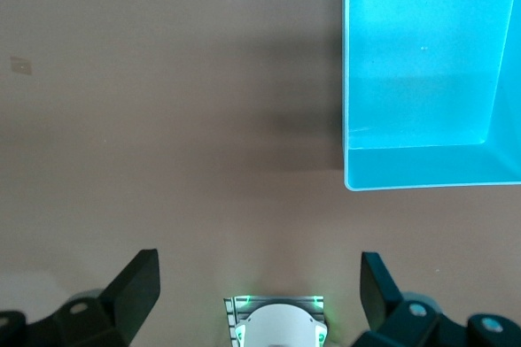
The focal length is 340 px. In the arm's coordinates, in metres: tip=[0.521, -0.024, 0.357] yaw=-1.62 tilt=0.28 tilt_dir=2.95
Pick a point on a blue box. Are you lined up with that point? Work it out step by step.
Blue box: at (455, 21)
Spot straight below the gripper: (284, 82)
Offset right in the picture ≈ 0.230 m
Offset up in the picture ≈ 0.082 m
Picture right, in the arm's axes = (cos(yaw), sin(yaw)) = (cos(-1.62), sin(-1.62)) = (-0.049, -0.999)
Picture up, in the arm's axes = (-sin(yaw), cos(yaw)) = (0.999, -0.049)
Move = offset right × picture right + offset up × picture up = 0.230 × (-0.049, -0.999) + 0.082 × (0.999, -0.049) = (0.071, -0.234) m
Goal = tip + move = (0.521, -0.024) + (0.071, -0.234) = (0.592, -0.258) m
Length of the move = √(0.071² + (-0.234)²) = 0.245 m
Lined up (within 0.02 m)? 0.245 ≥ 0.02, so no
